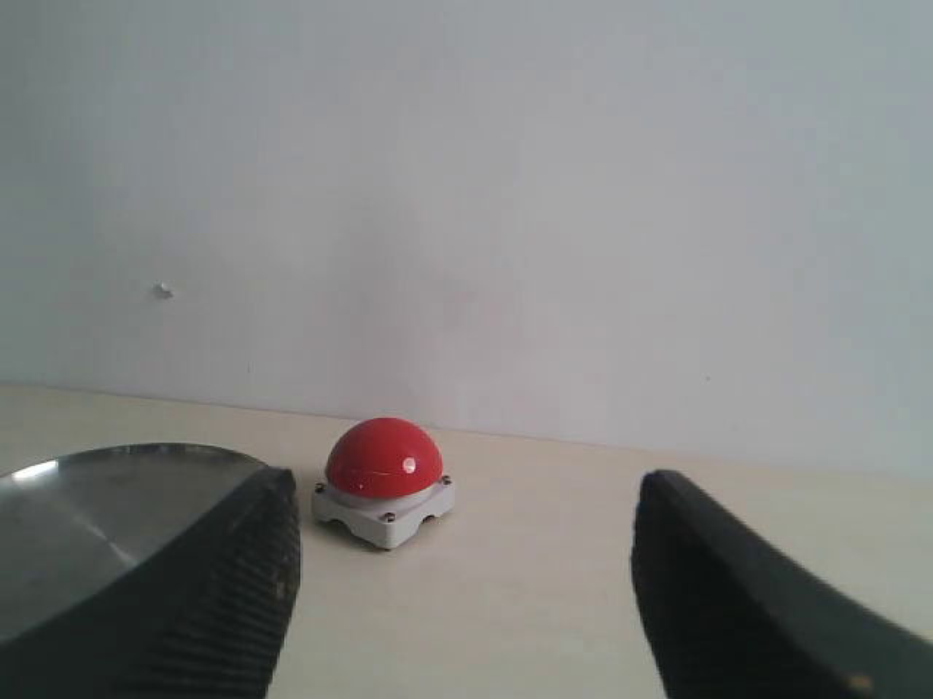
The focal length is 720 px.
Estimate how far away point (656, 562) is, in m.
0.108
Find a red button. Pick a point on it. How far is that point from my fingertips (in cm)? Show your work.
Where the fingertips would meet: pixel (473, 523), depth ≈ 12.0 cm
Red button: pixel (384, 457), depth ≈ 52.6 cm
Ahead = object depth − fingertip depth = 52.6 − 12.0 = 40.6 cm
Right of the fingertips ≈ -6.0 cm
Down from the fingertips ≈ 6.6 cm
Straight-line distance = √(ahead² + right² + down²) = √(40.6² + (-6.0)² + 6.6²) = 41.6 cm
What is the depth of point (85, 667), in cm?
6.4
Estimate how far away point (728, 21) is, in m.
0.573
